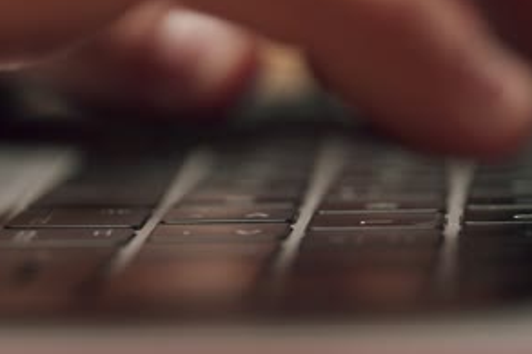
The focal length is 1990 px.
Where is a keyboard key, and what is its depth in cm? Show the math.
Location: (187, 284)
Edge pixels: (104, 291), (262, 276)
Apparent size = sqrt((262 - 104)**2 + (291 - 276)**2) = 159 px
Actual size ~ 1.6 cm
Distance from the camera = focal length * actual size / apparent size = 1990 * 1.6 / 159 = 20.0 cm
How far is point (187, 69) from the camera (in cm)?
30.5
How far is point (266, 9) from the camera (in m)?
0.223
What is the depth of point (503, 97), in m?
0.235
